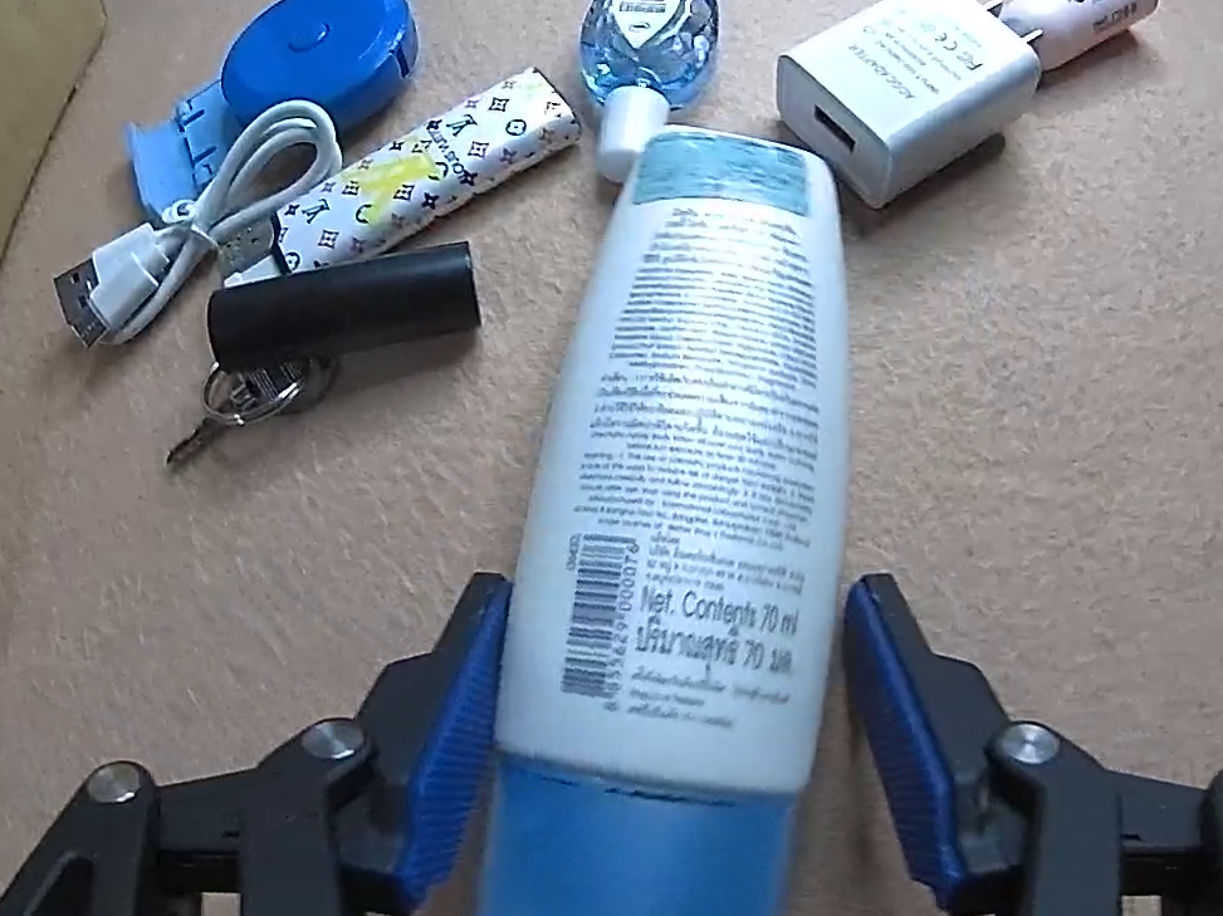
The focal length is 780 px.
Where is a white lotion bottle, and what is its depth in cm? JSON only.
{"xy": [671, 621], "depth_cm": 9.7}
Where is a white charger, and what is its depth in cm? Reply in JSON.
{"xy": [929, 72], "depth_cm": 14.1}
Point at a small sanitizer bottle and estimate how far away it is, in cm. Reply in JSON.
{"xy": [650, 25], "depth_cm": 15.5}
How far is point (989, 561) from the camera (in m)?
0.128
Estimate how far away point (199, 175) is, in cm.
15.9
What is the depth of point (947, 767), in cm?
7.5
